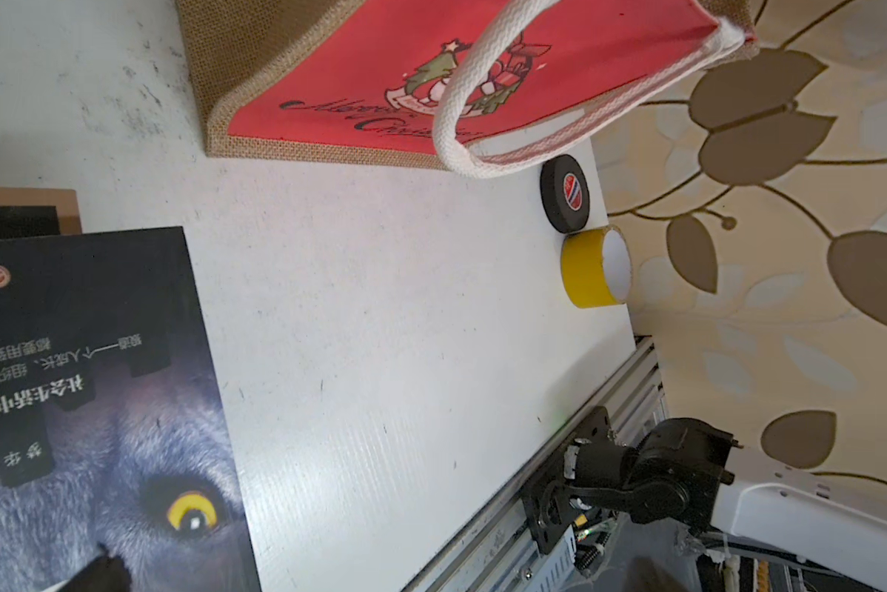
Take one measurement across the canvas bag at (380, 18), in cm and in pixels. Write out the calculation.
True span ≈ 29.1 cm
Edge pixels: (180, 18), (714, 18)
Span in the image = 714 - 180 = 534 px
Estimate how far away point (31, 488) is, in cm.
14.9
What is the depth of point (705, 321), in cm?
71.2
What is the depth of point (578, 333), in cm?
60.6
